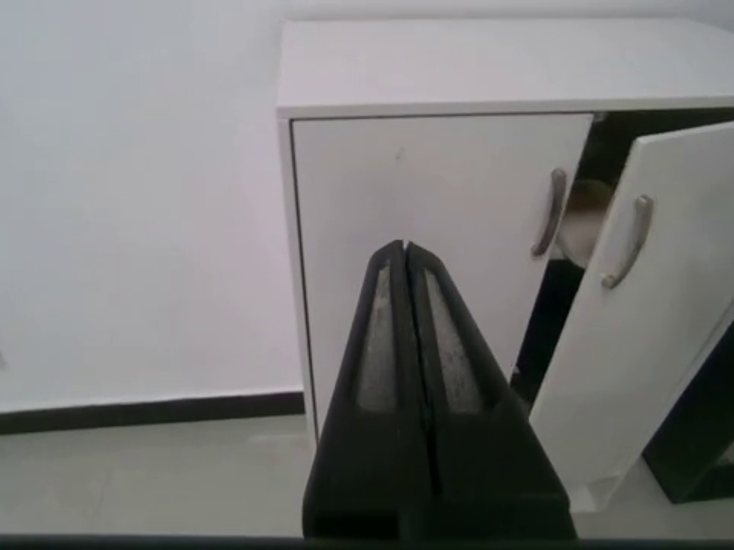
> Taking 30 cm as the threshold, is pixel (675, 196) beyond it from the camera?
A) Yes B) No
A) Yes
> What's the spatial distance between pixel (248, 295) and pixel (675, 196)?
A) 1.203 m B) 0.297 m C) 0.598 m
C) 0.598 m
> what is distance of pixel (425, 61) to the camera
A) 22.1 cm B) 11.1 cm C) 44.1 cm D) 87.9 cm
C) 44.1 cm
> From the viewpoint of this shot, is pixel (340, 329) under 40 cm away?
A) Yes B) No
B) No
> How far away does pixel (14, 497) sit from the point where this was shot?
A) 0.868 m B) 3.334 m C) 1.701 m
A) 0.868 m
